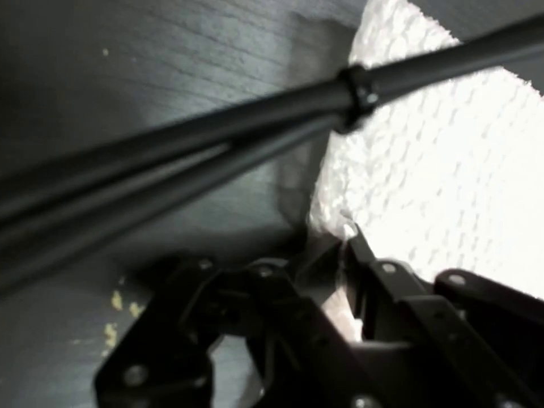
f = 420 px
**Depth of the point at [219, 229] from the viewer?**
14.8 centimeters, roughly.

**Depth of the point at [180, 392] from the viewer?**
8.6 centimeters, roughly.

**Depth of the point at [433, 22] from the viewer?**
17.2 centimeters, roughly.

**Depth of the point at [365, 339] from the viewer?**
9.0 centimeters, roughly.

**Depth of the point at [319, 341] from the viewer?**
8.9 centimeters, roughly.

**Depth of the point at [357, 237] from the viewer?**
15.6 centimeters, roughly.

